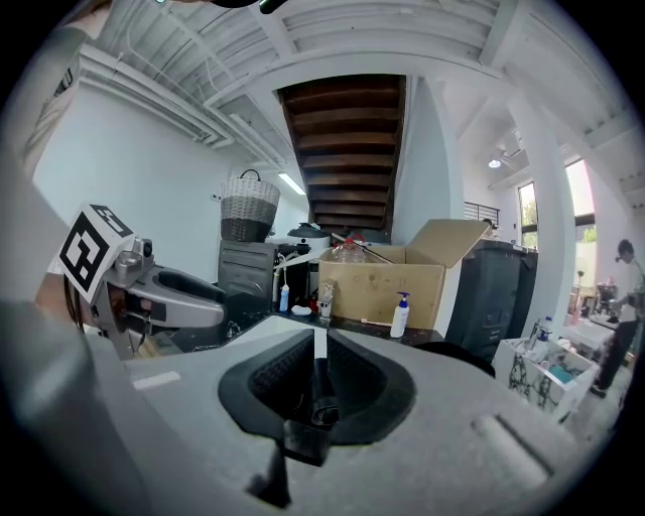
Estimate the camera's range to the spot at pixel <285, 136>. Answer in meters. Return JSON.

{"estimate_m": 1.78}

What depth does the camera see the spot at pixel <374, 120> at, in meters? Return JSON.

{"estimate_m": 1.24}

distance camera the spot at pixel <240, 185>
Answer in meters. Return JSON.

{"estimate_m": 0.86}

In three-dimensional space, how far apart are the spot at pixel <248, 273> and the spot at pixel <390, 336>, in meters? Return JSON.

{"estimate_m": 0.87}

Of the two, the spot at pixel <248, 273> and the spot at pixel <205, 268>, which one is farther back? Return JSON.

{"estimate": "spot at pixel <205, 268>"}

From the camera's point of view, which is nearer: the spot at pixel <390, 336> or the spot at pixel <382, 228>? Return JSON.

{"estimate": "spot at pixel <390, 336>"}

